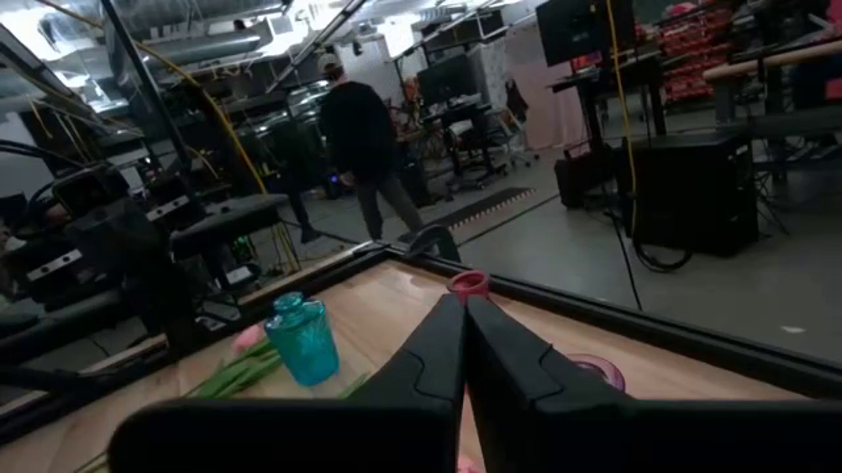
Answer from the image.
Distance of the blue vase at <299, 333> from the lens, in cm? 45.6
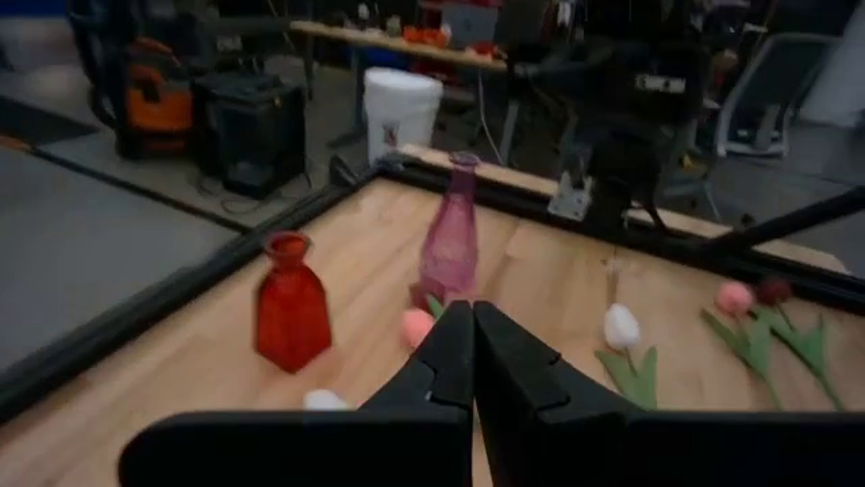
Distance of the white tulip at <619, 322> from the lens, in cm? 44.6
